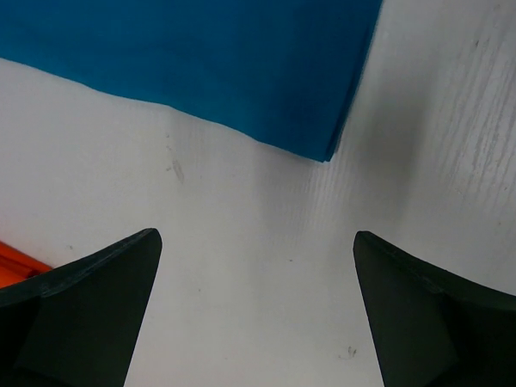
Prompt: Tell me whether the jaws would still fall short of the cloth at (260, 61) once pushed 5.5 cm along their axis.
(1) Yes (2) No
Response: 1

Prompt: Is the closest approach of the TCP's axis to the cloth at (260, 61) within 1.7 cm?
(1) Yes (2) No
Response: 2

